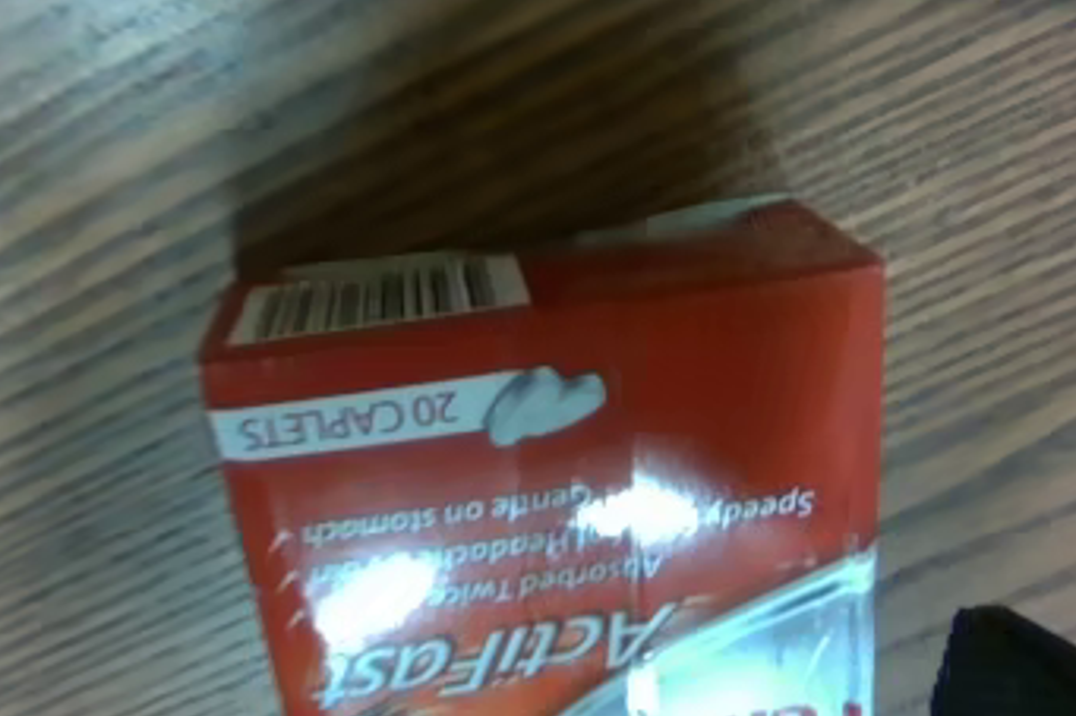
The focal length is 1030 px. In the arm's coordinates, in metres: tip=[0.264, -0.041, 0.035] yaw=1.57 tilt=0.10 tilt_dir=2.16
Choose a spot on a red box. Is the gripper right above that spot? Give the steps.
Red box: pixel (547, 436)
Going straight down, the gripper lands at: (423, 566)
Gap right in the picture ~ 0.013 m
Gap up in the picture ~ 0.014 m
Picture right, in the arm's axes = (cos(yaw), sin(yaw)) = (cos(1.57), sin(1.57)) = (0.001, 1.000)
Picture up, in the arm's axes = (-sin(yaw), cos(yaw)) = (-1.000, 0.001)
Move = gap right * picture right + gap up * picture up = 0.013 * (0.001, 1.000) + 0.014 * (-1.000, 0.001) = (-0.014, 0.013) m
New position = tip + move = (0.264, -0.041) + (-0.014, 0.013) = (0.250, -0.028) m
Length of the move = sqrt((-0.014)**2 + 0.013**2) = 0.019 m
Lined up (within 0.02 m)? 0.019 < 0.02, so yes
